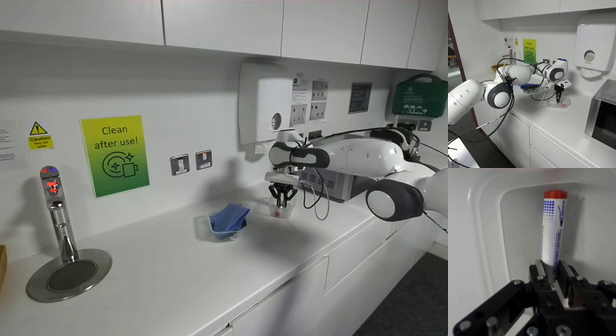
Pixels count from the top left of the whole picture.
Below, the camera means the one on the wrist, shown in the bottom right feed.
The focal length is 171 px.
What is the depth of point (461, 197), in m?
0.17
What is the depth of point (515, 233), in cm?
17.7
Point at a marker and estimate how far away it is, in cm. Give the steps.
Location: (553, 229)
Endpoints: (541, 235), (561, 237)
Span in the image = √((561 − 541)² + (237 − 235)²) = 20 px
Actual span ≈ 1.8 cm
Depth = focal length × actual span / span in the image = 171 × 1.8 / 20 = 15.4 cm
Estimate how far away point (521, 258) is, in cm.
18.6
